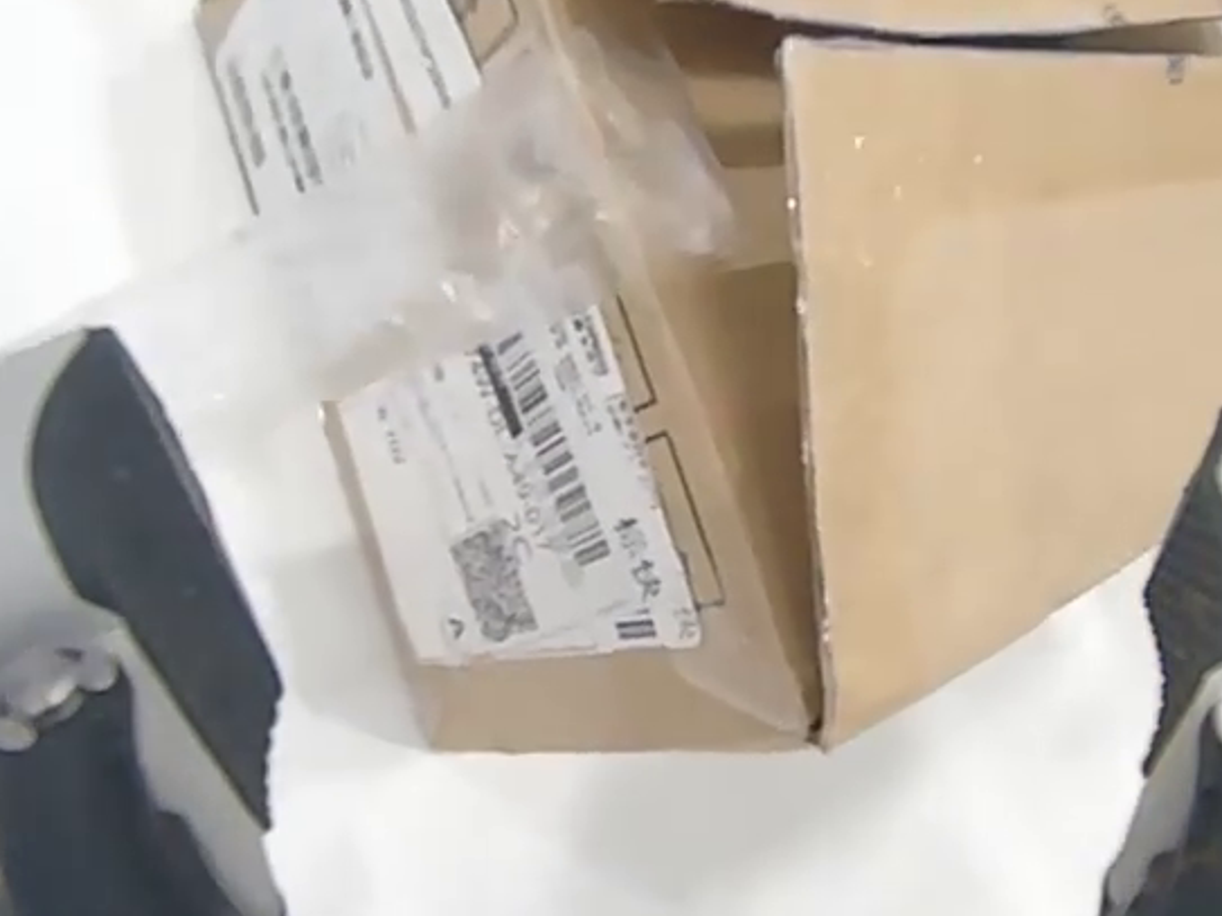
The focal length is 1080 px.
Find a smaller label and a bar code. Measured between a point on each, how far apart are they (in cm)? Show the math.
Smaller label: at (502, 476), depth ≈ 23.4 cm
Bar code: at (523, 376), depth ≈ 21.9 cm
Difference across the image ≈ 2.3 cm
Depth difference = 23.4 − 21.9 = 1.5 cm
Total distance = √(difference across the image² + depth difference²) = √(2.3² + 1.5²) = 2.7 cm
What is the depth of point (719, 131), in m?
0.213
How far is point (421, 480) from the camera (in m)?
0.265
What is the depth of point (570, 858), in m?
0.325
